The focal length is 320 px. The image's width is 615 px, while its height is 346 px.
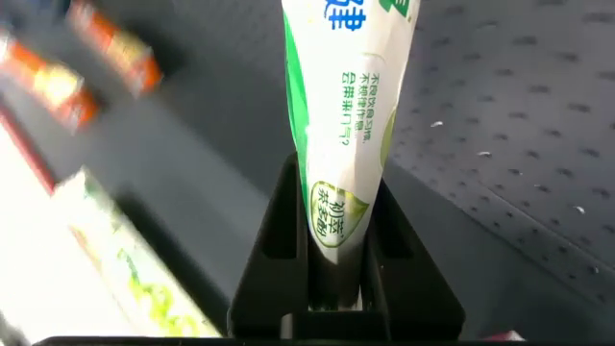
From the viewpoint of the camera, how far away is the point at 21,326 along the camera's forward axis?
29.5 centimetres

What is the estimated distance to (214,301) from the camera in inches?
11.25

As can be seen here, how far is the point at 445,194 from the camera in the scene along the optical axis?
323 millimetres

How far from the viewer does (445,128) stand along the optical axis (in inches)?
11.06

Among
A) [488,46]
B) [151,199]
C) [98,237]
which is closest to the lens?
[488,46]

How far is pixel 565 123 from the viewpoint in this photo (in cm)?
20.8

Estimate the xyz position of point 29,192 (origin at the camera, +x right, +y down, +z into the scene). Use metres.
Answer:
(-0.326, 0.023, 0.371)

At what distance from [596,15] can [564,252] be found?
186 millimetres

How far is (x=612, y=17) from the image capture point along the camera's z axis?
0.163m

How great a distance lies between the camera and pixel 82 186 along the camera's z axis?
0.294m

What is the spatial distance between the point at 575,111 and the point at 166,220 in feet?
1.184

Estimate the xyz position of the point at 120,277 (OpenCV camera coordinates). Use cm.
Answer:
(-14.6, 8.3, 24.8)

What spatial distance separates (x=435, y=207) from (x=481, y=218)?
0.043 m

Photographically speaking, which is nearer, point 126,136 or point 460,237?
point 460,237

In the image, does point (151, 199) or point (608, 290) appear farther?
point (151, 199)

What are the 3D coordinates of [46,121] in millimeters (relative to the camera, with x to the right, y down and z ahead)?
(-363, -72, 440)

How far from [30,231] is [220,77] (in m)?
0.303

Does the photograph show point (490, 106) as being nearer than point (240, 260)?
Yes

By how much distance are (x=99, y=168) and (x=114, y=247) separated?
0.168 m

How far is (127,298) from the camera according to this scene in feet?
0.787

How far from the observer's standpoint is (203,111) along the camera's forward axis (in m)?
0.437

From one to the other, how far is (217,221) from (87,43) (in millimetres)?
442

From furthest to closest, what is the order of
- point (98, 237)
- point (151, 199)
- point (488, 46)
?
point (151, 199) → point (98, 237) → point (488, 46)
